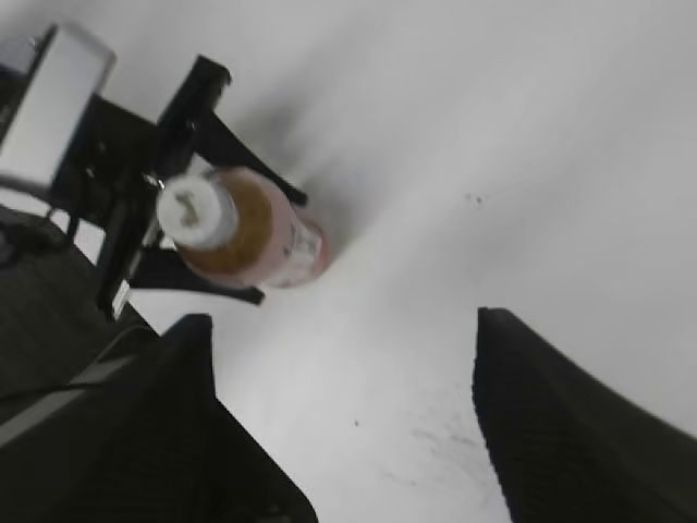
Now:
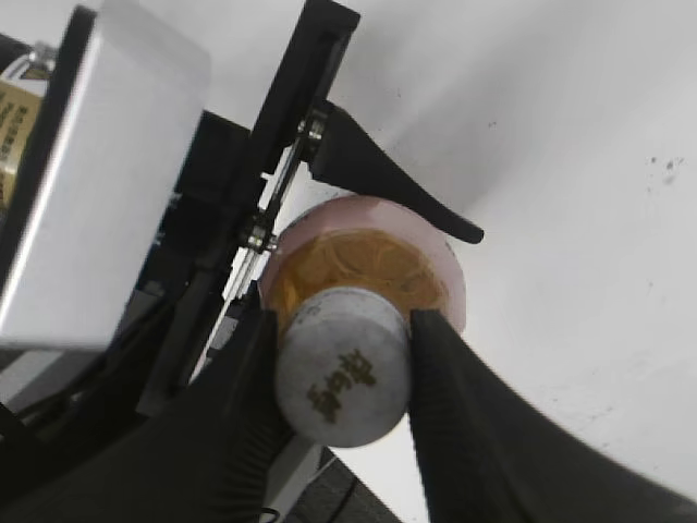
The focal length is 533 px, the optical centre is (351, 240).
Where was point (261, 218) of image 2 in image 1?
[157, 169]
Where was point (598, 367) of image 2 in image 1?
[443, 350]
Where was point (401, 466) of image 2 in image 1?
[294, 441]
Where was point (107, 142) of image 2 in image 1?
[62, 77]
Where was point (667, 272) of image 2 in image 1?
[486, 275]
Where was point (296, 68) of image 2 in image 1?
[185, 94]
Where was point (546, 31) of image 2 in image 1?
[390, 113]
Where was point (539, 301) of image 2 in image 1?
[396, 298]
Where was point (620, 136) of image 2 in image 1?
[444, 179]
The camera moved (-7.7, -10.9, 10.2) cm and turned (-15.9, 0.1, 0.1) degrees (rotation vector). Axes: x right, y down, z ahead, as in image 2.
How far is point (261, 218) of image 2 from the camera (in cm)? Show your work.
In image 1: (157, 169)
Lens distortion: small
Without the rotation = (157, 169) rotated by (15.9, -0.1, -0.1) degrees = (140, 9)
Disparity in y = 9 - 218 = -209 px
Pixels from centre = 9 - 240 = -231 px
Depth = (focal length * move down - pixels from centre * move ahead) / disparity = (533 * (-10.9) - (-231) * 10.2) / (-209) = (-5809.7 - (-2356.2)) / (-209) = -3453.5 / (-209) = 16.5 cm
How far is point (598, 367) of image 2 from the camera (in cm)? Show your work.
In image 1: (443, 350)
Lens distortion: small
Without the rotation = (443, 350) rotated by (15.9, -0.1, -0.1) degrees = (440, 200)
Disparity in y = 200 - 367 = -167 px
Pixels from centre = 200 - 240 = -40 px
Depth = (focal length * move down - pixels from centre * move ahead) / disparity = (533 * (-10.9) - (-40) * 10.2) / (-167) = (-5809.7 - (-408)) / (-167) = -5401.7 / (-167) = 32.3 cm
